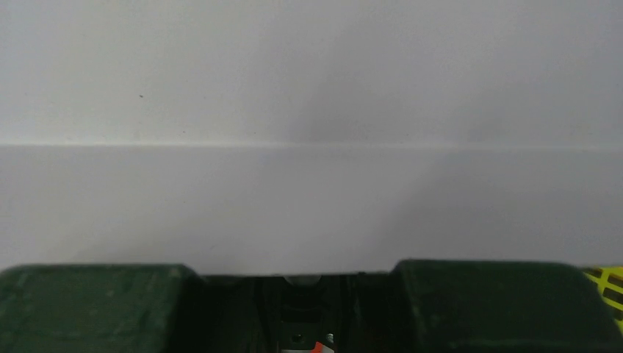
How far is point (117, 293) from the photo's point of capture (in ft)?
0.106

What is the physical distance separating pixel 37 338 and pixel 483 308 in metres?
0.043

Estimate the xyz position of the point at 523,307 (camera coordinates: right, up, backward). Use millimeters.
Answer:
(21, -13, -32)

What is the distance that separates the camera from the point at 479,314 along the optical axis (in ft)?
0.103

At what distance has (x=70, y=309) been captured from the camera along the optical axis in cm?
3.1

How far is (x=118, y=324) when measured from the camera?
0.100 feet

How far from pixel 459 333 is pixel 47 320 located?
0.131 feet

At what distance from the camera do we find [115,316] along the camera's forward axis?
31 mm

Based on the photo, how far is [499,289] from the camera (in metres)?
0.033

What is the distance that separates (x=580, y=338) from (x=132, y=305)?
4.4cm

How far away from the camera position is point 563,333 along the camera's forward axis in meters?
0.030

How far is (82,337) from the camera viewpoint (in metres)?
0.030

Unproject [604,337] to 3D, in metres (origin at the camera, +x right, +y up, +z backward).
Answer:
(0.028, -0.015, -0.030)

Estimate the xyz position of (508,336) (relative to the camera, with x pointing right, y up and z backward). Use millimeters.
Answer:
(19, -15, -30)

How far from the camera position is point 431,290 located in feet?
0.109
